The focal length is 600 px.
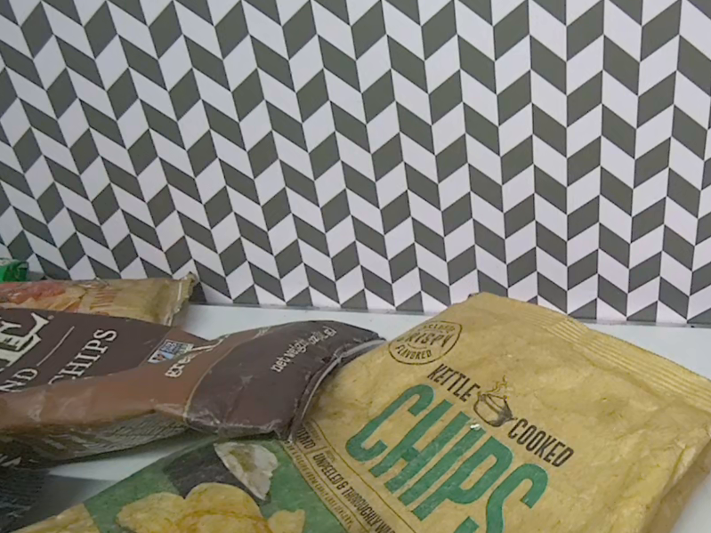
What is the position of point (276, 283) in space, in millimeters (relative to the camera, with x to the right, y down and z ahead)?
(-62, 17, 569)

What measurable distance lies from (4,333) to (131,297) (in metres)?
0.090

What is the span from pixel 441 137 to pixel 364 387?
0.196m

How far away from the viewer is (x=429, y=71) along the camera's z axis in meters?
0.450

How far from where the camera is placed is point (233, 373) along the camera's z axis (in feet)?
1.227

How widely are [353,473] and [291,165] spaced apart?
0.274 m

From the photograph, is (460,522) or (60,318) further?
(60,318)

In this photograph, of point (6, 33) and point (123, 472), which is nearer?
point (123, 472)

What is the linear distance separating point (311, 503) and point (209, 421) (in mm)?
80

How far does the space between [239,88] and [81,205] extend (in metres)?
0.188

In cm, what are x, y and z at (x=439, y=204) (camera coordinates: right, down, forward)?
(7.0, -4.5, 48.4)

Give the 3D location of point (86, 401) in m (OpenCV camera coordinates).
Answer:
(-0.141, 0.073, 0.378)

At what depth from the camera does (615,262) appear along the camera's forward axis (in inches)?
17.42

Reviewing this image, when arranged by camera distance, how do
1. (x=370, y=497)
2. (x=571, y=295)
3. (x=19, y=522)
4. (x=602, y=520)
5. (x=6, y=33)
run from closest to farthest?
(x=602, y=520) → (x=370, y=497) → (x=19, y=522) → (x=571, y=295) → (x=6, y=33)

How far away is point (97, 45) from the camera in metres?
0.539

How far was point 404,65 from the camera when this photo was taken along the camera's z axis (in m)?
0.455

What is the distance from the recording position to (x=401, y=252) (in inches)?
20.20

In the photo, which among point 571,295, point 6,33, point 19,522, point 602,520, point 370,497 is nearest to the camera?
point 602,520

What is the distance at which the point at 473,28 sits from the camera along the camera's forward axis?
1.399 ft

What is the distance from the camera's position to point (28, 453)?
1.237ft

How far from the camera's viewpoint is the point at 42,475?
37.0 cm

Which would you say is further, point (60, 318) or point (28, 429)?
point (60, 318)

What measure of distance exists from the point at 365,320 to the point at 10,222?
326mm
